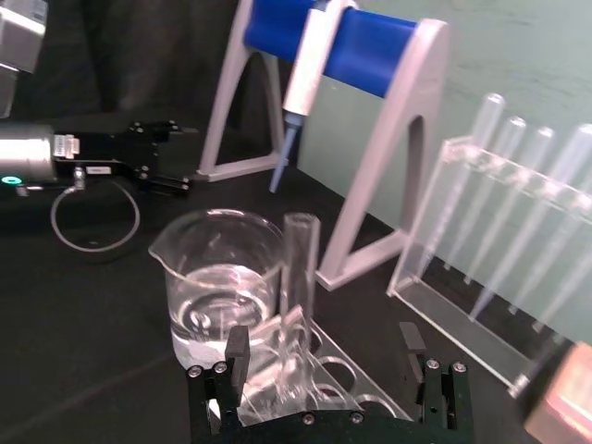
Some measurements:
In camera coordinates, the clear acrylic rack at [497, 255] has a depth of 0.722 meters.
